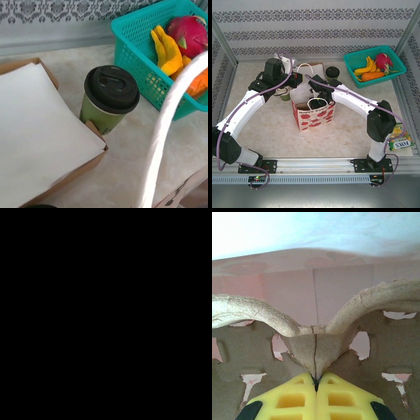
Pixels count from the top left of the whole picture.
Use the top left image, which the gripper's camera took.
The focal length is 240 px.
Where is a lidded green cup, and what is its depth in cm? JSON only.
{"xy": [109, 100], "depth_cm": 34.4}
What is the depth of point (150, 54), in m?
0.637
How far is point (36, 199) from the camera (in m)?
0.317
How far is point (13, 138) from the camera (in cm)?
33.6
